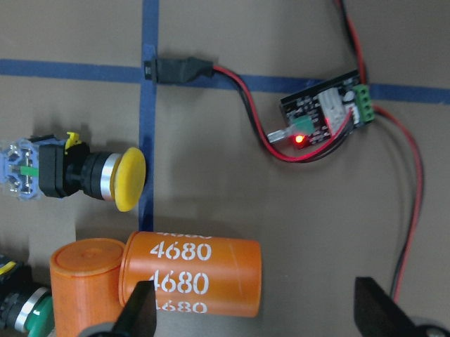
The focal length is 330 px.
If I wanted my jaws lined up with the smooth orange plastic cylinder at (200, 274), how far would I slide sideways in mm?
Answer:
left: 28
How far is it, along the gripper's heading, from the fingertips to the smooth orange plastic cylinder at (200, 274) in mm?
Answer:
29
